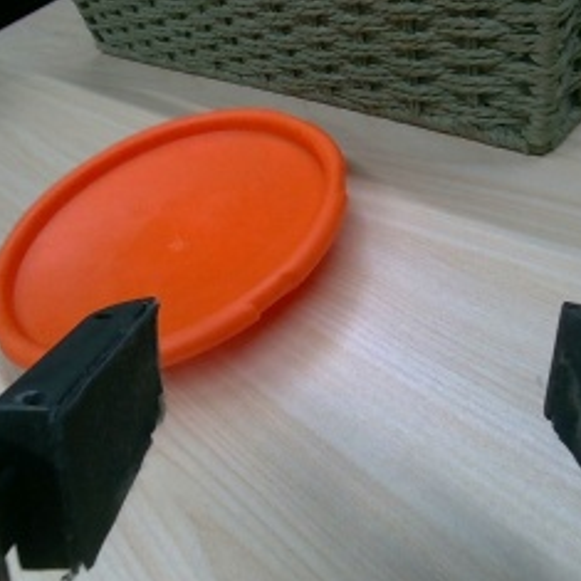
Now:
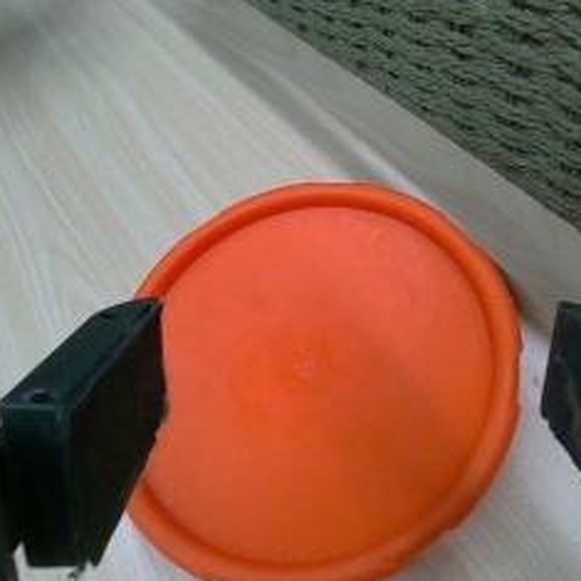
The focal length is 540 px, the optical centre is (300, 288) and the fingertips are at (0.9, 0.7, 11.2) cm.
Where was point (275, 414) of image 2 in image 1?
[153, 278]
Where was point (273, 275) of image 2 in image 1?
[142, 192]
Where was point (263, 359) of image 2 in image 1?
[138, 249]
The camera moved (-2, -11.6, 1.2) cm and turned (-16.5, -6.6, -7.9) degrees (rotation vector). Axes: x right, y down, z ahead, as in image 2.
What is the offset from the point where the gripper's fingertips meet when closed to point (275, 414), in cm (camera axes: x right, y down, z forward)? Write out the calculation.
Match in image 1: (153, 278)
Lens distortion: small
Without the rotation = (153, 278) rotated by (16.5, 6.6, 7.9) degrees = (226, 103)
Shift in y = 103 - 414 = -311 px
Pixels from centre = 103 - 288 = -185 px
Depth = (focal length × move down - pixels from centre × move ahead) / shift = (540 × (-11.6) - (-185) × 1.2) / (-311) = (-6264 - (-222)) / (-311) = -6042 / (-311) = 19.4 cm
Right of the camera = (x - centre x) × depth / focal length = (275 - 300) × 19.4 / 540 = -0.9 cm
Down from the camera = (y - centre y) × depth / focal length = (414 - 288) × 19.4 / 540 = 4.5 cm
Offset = (right, down, depth) - fingertips = (-0.9, 4.5, 19.4) - (0.9, 0.7, 11.2) = (-1.8, 3.8, 8.2) cm
Would closing now pinch that exact spot? no
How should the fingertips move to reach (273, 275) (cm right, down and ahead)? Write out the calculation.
Match in image 1: (142, 192)
Lens distortion: small
Without the rotation = (142, 192) rotated by (16.5, 6.6, 7.9) degrees = (222, 4)
Shift in y = 4 - 275 = -271 px
Pixels from centre = 4 - 288 = -284 px
Depth = (focal length × move down - pixels from centre × move ahead) / shift = (540 × (-11.6) - (-284) × 1.2) / (-271) = (-6264 - (-340.8)) / (-271) = -5923.2 / (-271) = 21.9 cm
Right of the camera = (x - centre x) × depth / focal length = (273 - 300) × 21.9 / 540 = -1.1 cm
Down from the camera = (y - centre y) × depth / focal length = (275 - 288) × 21.9 / 540 = -0.5 cm
Offset = (right, down, depth) - fingertips = (-1.1, -0.5, 21.9) - (0.9, 0.7, 11.2) = (-2.0, -1.2, 10.7) cm
Would closing now pinch that exact spot? no
